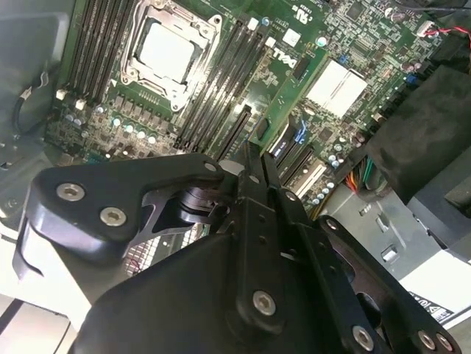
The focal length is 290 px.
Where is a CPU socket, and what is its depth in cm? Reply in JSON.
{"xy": [172, 43], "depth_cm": 26.9}
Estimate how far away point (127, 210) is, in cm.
7.8
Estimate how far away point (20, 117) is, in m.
0.272
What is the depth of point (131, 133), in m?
0.327
